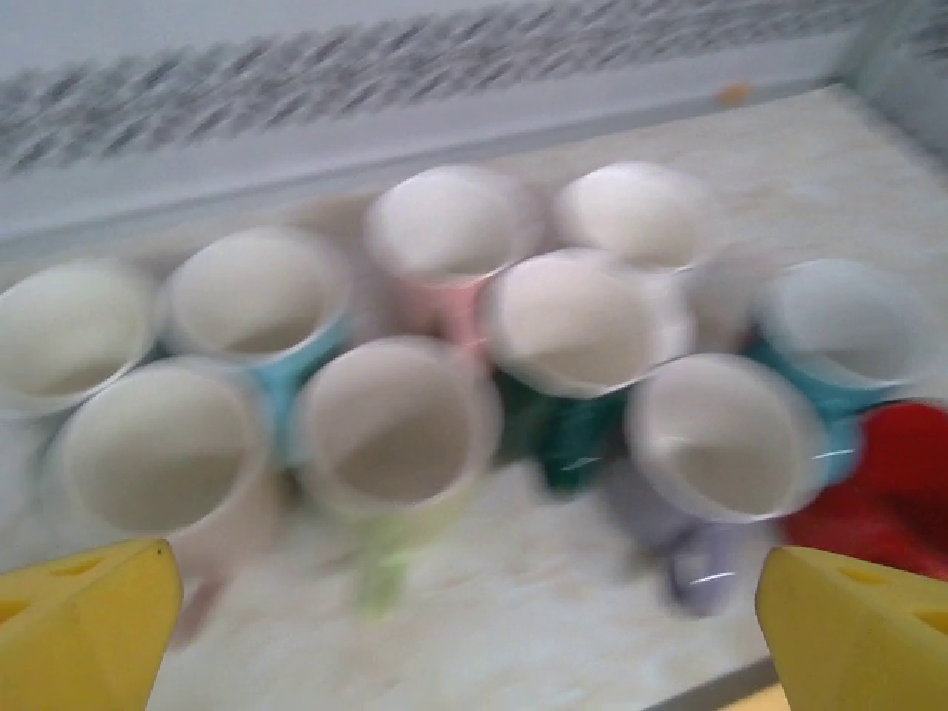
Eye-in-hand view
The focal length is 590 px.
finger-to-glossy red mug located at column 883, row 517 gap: 26.4 centimeters
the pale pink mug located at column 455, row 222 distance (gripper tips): 26.0 centimeters
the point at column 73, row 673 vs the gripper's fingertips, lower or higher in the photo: lower
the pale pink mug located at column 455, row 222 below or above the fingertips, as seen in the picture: above
